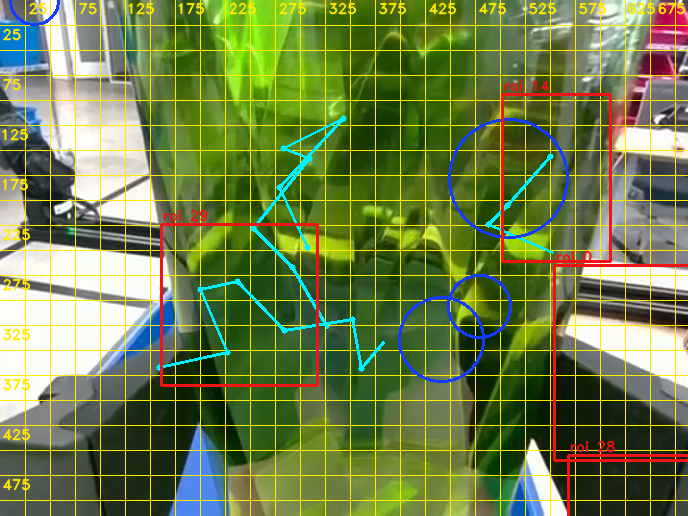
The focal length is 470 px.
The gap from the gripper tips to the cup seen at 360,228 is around 4.7 cm.
